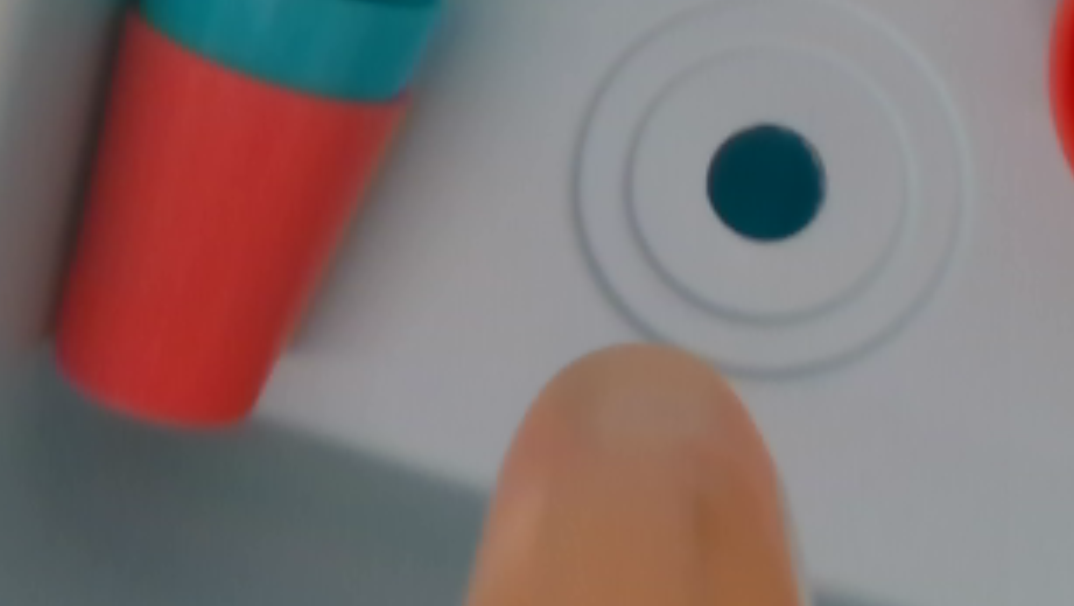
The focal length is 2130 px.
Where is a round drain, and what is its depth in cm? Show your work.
Position in the image: (774, 159)
Edge pixels: (578, 183), (963, 183)
Span in the image = 963 - 578 = 385 px
Real span ≈ 5.8 cm
Depth = focal length · real span / span in the image = 2130 · 5.8 / 385 = 32.1 cm
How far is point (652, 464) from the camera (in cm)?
15.5
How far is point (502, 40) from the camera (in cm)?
32.1
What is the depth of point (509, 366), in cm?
32.9
